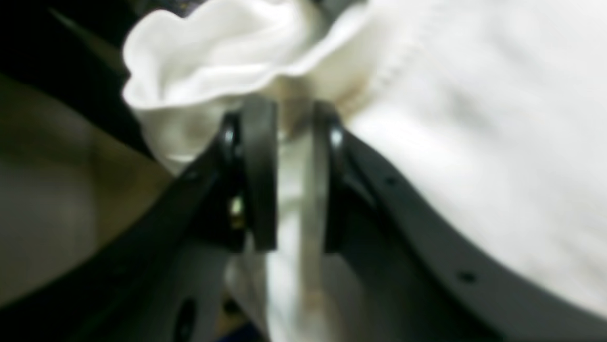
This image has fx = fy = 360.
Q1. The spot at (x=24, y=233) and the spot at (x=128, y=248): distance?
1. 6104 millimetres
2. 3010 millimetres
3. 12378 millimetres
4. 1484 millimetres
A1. 4

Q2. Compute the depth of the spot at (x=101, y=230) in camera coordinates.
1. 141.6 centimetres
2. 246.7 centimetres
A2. 1

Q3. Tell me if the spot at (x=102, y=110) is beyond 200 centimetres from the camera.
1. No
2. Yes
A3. 1

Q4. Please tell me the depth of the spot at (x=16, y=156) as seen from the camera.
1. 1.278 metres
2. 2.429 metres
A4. 1

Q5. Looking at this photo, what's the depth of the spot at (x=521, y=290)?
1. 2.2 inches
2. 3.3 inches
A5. 1

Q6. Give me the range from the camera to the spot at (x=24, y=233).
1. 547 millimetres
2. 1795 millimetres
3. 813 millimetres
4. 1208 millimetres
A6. 4

